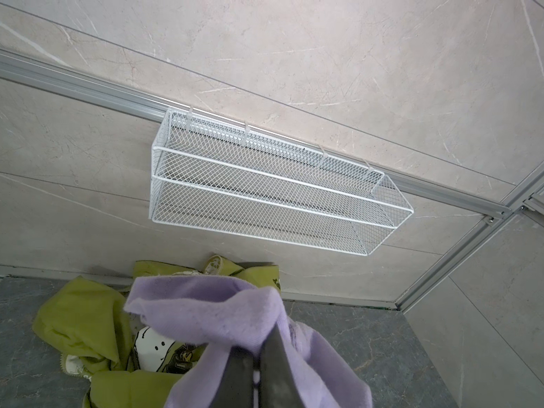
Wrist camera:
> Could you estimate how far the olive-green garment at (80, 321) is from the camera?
15.6 in
